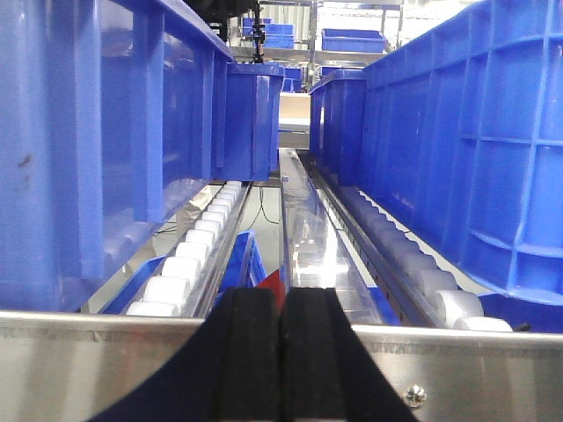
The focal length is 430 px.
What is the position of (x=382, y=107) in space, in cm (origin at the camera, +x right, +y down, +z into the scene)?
(12.8, -9.8, 50.5)

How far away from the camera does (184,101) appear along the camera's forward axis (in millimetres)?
426

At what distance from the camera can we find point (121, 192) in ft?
0.946

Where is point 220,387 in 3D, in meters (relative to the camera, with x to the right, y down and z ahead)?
(-0.009, 0.032, 0.071)

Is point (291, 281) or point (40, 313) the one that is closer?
point (40, 313)

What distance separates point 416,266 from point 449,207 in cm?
7.7

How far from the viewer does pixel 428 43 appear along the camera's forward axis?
13.26 inches

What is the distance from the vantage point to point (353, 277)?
29.8 centimetres

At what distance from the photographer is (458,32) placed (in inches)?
11.05

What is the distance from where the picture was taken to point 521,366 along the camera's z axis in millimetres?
176

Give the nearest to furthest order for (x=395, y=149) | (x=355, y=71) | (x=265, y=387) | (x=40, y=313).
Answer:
(x=265, y=387) → (x=40, y=313) → (x=395, y=149) → (x=355, y=71)

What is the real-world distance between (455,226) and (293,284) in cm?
10.9

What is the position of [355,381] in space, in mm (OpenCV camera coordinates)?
(14, 32, 74)

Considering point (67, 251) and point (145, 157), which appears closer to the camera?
point (67, 251)

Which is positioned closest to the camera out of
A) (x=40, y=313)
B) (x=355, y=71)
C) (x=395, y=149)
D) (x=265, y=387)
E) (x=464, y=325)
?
(x=265, y=387)

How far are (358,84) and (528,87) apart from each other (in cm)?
39.9

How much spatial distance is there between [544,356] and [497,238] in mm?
73

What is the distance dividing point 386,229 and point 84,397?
1.004 ft

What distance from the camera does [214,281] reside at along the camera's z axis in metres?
0.324

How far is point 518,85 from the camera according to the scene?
0.223 meters

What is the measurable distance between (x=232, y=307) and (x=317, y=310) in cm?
1.9

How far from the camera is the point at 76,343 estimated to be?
6.79 inches

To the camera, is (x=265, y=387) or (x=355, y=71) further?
(x=355, y=71)
